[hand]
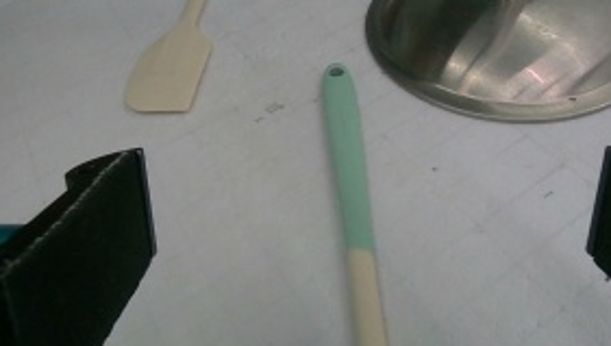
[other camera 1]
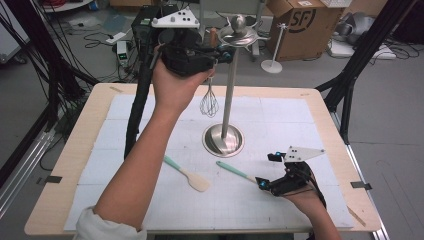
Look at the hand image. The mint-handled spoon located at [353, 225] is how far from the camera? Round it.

0.18 m

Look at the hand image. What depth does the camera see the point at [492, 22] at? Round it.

0.23 m

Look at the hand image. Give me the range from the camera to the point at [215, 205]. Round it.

0.20 m

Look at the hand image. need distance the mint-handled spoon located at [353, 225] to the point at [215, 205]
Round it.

0.06 m

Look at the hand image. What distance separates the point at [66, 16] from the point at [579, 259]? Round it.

0.33 m

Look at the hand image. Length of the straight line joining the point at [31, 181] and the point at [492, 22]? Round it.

0.24 m

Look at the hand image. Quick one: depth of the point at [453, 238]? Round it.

0.18 m

